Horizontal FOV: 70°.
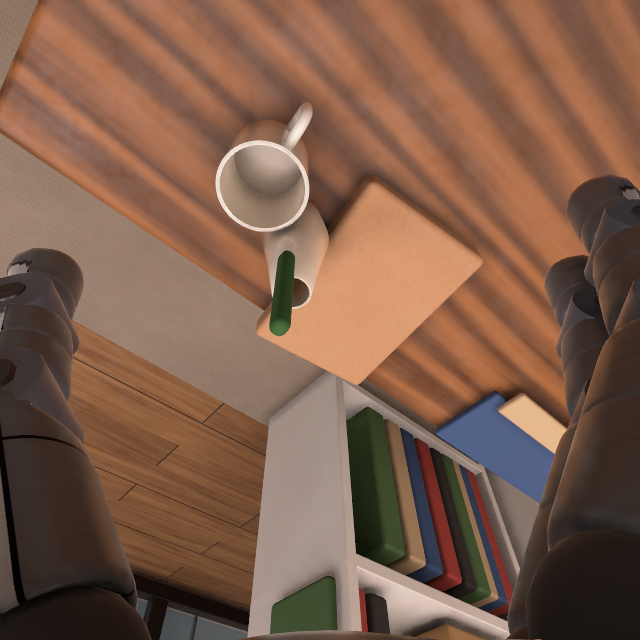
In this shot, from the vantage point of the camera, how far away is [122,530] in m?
1.776

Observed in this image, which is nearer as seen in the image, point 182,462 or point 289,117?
point 289,117

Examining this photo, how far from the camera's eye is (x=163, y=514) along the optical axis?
171.2 centimetres

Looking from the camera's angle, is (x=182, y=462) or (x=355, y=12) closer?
(x=355, y=12)

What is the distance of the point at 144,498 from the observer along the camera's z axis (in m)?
1.648

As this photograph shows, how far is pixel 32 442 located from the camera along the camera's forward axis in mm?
67

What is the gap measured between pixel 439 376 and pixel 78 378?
1.054m

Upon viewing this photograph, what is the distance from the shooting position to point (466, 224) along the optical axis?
56.0 centimetres

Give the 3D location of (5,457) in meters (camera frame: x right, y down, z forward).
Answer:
(-0.044, 0.019, 0.064)

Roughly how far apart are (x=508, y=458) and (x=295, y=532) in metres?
0.480

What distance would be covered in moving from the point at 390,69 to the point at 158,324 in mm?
904

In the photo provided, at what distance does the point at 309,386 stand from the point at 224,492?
626mm

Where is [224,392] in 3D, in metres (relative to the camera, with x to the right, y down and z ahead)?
(-0.279, 0.212, 1.321)

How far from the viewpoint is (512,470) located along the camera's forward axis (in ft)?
2.737

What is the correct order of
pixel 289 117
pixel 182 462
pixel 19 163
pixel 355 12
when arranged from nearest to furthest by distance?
pixel 355 12, pixel 289 117, pixel 19 163, pixel 182 462

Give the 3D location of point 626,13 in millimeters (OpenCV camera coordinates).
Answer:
(293, -293, 433)

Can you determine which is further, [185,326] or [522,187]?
[185,326]

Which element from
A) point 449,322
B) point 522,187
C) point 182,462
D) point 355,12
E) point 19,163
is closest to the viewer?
point 355,12

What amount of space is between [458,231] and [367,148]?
0.516 ft

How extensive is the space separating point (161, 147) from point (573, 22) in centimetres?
43.6

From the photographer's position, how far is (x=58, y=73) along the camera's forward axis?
457mm

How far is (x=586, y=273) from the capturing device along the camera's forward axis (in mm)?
105

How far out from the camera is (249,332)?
119.0 centimetres
